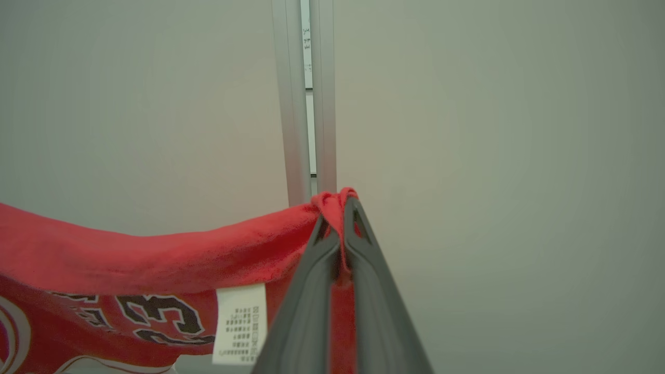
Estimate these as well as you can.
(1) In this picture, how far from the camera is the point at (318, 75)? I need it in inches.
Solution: approximately 14.1 in
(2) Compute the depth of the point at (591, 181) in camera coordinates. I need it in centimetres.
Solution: approximately 37.5 cm
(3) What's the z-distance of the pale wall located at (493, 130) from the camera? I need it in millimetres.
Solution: approximately 373 mm
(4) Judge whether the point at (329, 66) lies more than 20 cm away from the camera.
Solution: yep
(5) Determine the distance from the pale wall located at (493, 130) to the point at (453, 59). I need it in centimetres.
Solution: approximately 11.8 cm
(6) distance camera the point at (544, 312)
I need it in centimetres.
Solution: approximately 41.5 cm
